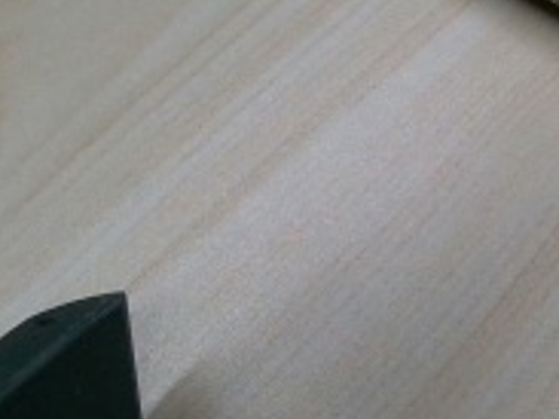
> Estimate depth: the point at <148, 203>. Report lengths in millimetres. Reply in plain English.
From the viewpoint of this photo, the point at <148, 203> is 122mm away.
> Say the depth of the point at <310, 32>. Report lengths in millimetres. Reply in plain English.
The depth at the point at <310, 32> is 138mm.
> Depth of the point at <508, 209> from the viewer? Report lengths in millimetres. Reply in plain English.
The point at <508, 209> is at a depth of 110mm.
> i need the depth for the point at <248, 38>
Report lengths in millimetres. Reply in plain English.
The range from the camera to the point at <248, 38> is 139mm.
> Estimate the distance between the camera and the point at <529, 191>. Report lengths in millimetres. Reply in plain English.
The point at <529, 191> has a depth from the camera of 111mm.
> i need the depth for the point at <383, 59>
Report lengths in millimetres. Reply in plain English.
The camera is separated from the point at <383, 59> by 131mm.
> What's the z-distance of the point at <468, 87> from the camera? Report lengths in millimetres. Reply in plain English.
The distance from the camera to the point at <468, 87> is 125mm.
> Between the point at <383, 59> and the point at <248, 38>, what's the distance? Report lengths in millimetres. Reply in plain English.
The point at <248, 38> lies at a distance from the point at <383, 59> of about 28mm.
